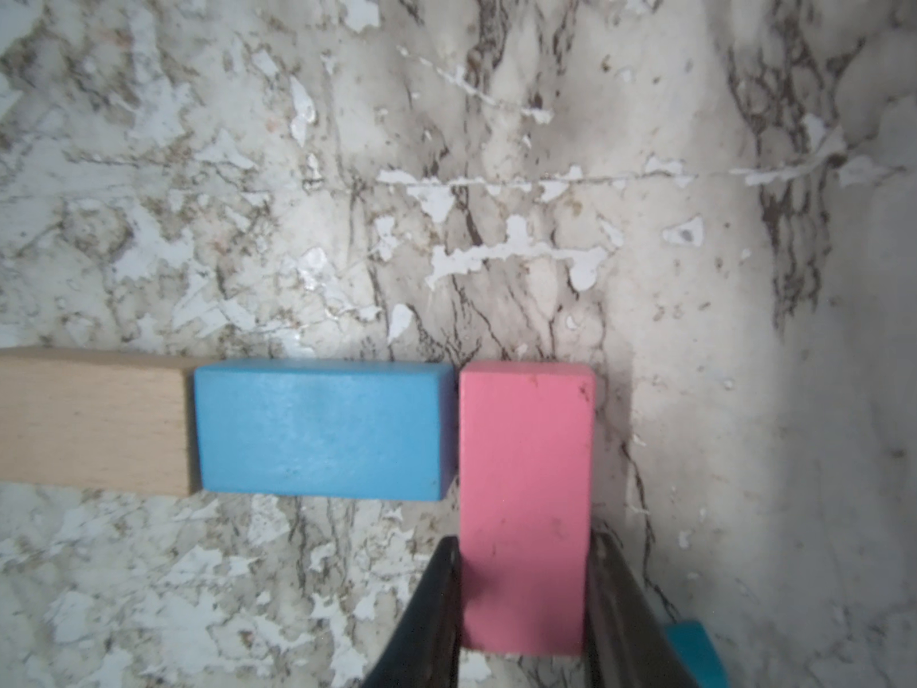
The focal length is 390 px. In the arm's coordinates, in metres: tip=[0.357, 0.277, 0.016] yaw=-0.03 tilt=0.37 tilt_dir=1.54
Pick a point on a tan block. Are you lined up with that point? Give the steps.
Tan block: pixel (82, 419)
Spot straight below the gripper: (517, 561)
Offset right in the image ~ -0.102 m
Offset up in the image ~ 0.033 m
Image right, in the arm's axes = (cos(yaw), sin(yaw)) = (cos(-0.03), sin(-0.03)) = (1.000, -0.030)
Image up, in the arm's axes = (-sin(yaw), cos(yaw)) = (0.030, 1.000)
Move = offset right * image right + offset up * image up = -0.102 * (1.000, -0.030) + 0.033 * (0.030, 1.000) = (-0.101, 0.036) m
Target = tip + move = (0.357, 0.277) + (-0.101, 0.036) = (0.256, 0.313) m
Distance to move = sqrt((-0.101)**2 + 0.036**2) = 0.107 m
Lined up (within 0.02 m)? 0.107 >= 0.02, so no
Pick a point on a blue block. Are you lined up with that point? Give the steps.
Blue block: pixel (330, 428)
Spot straight below the gripper: (517, 561)
Offset right in the image ~ -0.042 m
Offset up in the image ~ 0.033 m
Image right, in the arm's axes = (cos(yaw), sin(yaw)) = (cos(-0.03), sin(-0.03)) = (1.000, -0.030)
Image up, in the arm's axes = (-sin(yaw), cos(yaw)) = (0.030, 1.000)
Move = offset right * image right + offset up * image up = -0.042 * (1.000, -0.030) + 0.033 * (0.030, 1.000) = (-0.041, 0.034) m
Target = tip + move = (0.357, 0.277) + (-0.041, 0.034) = (0.316, 0.311) m
Distance to move = sqrt((-0.041)**2 + 0.034**2) = 0.053 m
Lined up (within 0.02 m)? 0.053 >= 0.02, so no
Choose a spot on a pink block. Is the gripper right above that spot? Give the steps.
Pink block: pixel (525, 405)
Spot straight below the gripper: (517, 561)
Offset right in the image ~ 0.002 m
Offset up in the image ~ 0.039 m
Image right, in the arm's axes = (cos(yaw), sin(yaw)) = (cos(-0.03), sin(-0.03)) = (1.000, -0.030)
Image up, in the arm's axes = (-sin(yaw), cos(yaw)) = (0.030, 1.000)
Move = offset right * image right + offset up * image up = 0.002 * (1.000, -0.030) + 0.039 * (0.030, 1.000) = (0.003, 0.039) m
Target = tip + move = (0.357, 0.277) + (0.003, 0.039) = (0.360, 0.316) m
Distance to move = sqrt(0.003**2 + 0.039**2) = 0.039 m
Lined up (within 0.02 m)? 0.039 >= 0.02, so no
